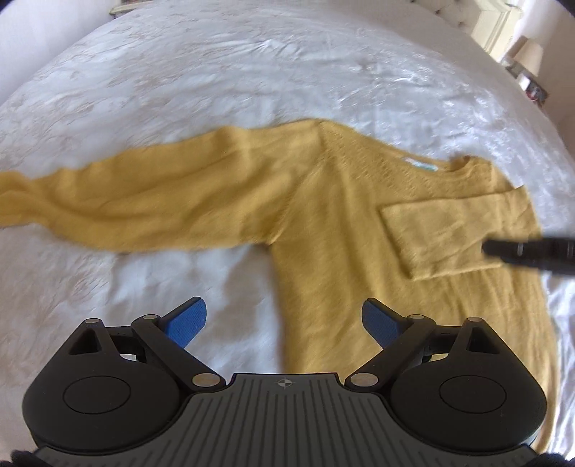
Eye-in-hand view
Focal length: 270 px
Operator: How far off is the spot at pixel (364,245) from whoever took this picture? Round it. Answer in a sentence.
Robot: The distance from the camera to the spot at pixel (364,245) is 23 cm.
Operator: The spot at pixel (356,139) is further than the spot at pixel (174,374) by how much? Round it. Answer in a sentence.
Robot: The difference in camera distance, the spot at pixel (356,139) minus the spot at pixel (174,374), is 24 cm.
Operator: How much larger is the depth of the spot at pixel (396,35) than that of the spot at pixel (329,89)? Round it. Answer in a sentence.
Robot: The range offset of the spot at pixel (396,35) beyond the spot at pixel (329,89) is 30 cm.
